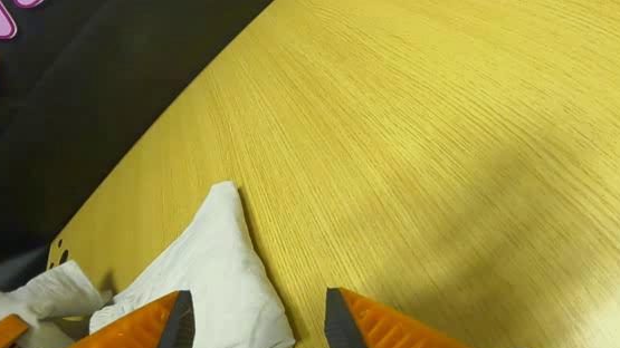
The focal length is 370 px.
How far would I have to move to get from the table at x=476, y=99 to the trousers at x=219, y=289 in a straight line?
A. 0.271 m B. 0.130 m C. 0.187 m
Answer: A.
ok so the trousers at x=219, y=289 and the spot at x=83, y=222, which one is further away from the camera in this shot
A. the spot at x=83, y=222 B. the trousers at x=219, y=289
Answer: A.
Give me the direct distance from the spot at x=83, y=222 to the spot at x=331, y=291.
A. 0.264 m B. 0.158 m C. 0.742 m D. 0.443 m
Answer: C.
